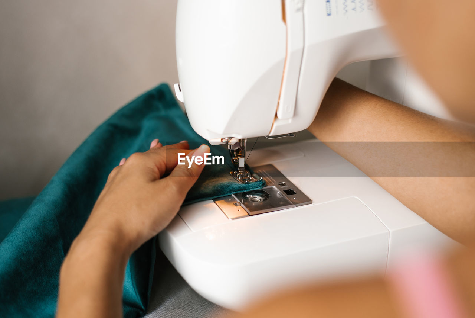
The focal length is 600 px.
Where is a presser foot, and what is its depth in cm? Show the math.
Pixel: (245, 176)
Endpoints: (229, 173), (261, 179)
Apparent size = √((261 − 229)² + (179 − 173)²) = 33 px
Actual size ≈ 2.6 cm
Depth = focal length × actual size ÷ apparent size = 600 × 2.6 ÷ 33 = 47.3 cm
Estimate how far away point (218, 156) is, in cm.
49.8
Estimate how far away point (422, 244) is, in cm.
43.7
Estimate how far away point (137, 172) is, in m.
0.441
